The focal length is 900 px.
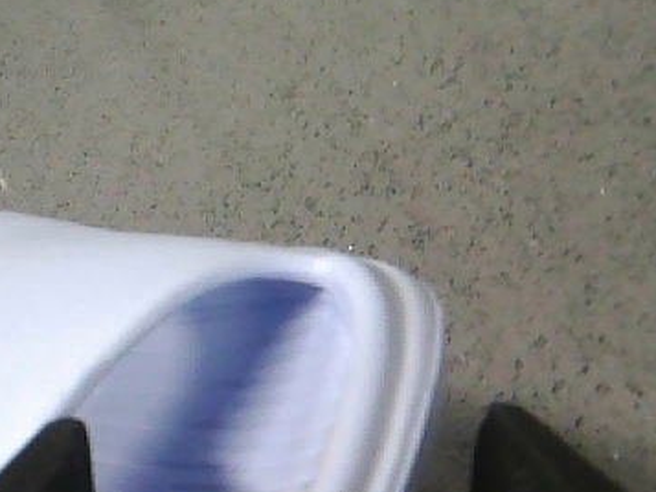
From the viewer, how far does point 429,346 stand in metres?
0.155

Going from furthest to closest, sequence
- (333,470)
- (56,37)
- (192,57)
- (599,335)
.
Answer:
(56,37) > (192,57) > (599,335) > (333,470)

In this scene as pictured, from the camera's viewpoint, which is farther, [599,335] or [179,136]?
[179,136]

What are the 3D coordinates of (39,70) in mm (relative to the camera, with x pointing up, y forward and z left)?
(118, 598, 195)

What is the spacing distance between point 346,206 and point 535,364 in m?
0.120

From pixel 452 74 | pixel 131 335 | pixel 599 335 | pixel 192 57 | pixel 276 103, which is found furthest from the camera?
pixel 192 57

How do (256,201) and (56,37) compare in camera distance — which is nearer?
(256,201)

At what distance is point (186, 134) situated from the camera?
1.561 feet

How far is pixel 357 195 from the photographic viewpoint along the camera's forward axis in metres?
0.391

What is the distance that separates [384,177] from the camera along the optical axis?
39.1 centimetres

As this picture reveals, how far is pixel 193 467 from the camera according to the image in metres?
0.172

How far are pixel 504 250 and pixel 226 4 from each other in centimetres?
28.2

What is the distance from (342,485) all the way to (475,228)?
227 mm

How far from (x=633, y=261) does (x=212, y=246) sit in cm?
17.7

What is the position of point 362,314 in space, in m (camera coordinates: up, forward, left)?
(-0.012, 0.159, -0.006)

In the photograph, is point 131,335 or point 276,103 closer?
point 131,335

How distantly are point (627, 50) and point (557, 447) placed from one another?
0.305m

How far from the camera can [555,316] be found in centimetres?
31.1

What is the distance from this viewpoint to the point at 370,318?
15.7 centimetres

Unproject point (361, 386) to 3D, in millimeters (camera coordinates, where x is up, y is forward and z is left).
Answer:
(-23, 147, -5)

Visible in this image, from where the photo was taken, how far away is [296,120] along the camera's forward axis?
0.442 metres

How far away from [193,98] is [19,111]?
150 millimetres

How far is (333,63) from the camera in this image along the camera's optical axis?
18.00 inches
